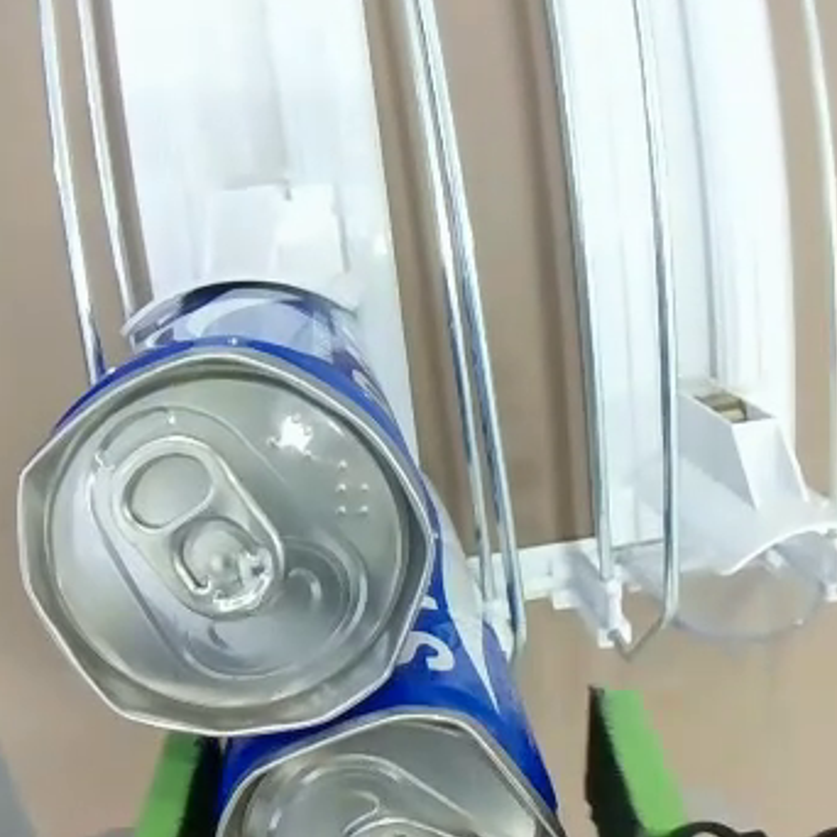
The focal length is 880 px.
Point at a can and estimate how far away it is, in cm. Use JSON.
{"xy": [226, 522], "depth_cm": 10.6}
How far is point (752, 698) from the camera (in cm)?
29.0
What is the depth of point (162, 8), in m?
0.203
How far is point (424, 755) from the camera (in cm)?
11.9
